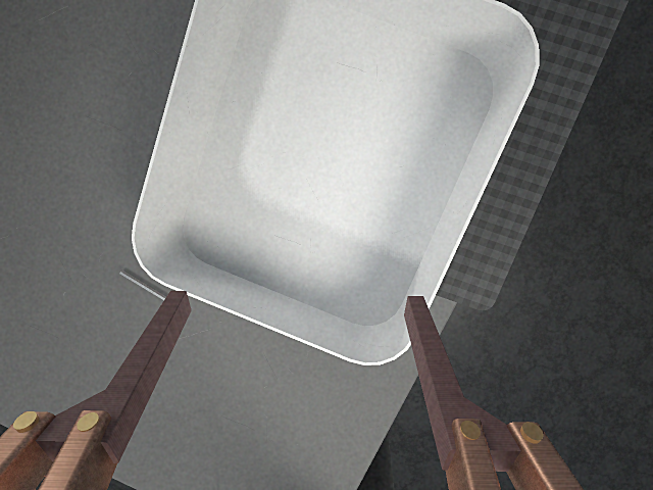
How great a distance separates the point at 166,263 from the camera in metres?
0.312

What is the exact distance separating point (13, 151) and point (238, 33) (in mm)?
271

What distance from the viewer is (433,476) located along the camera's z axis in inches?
48.74

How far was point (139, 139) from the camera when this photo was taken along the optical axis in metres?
0.351

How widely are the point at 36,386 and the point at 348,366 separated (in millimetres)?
369

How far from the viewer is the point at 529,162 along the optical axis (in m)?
0.317

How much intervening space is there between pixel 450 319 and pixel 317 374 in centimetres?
88.5

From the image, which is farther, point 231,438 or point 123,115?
point 231,438

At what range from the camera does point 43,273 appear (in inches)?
15.17

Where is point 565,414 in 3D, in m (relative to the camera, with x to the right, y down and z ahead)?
(0.795, 0.564, 1.155)

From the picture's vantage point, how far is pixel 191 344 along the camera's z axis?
38.1 centimetres

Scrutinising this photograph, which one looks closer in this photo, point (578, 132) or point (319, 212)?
point (319, 212)

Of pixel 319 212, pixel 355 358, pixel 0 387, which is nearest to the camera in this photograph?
pixel 355 358

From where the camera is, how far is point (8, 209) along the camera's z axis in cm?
37.8

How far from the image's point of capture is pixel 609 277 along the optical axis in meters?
1.074

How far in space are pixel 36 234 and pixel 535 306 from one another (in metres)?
1.243

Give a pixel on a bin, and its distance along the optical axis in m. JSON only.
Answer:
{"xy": [330, 158], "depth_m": 0.332}

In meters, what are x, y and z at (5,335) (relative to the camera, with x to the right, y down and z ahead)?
(-0.372, 0.105, 0.403)
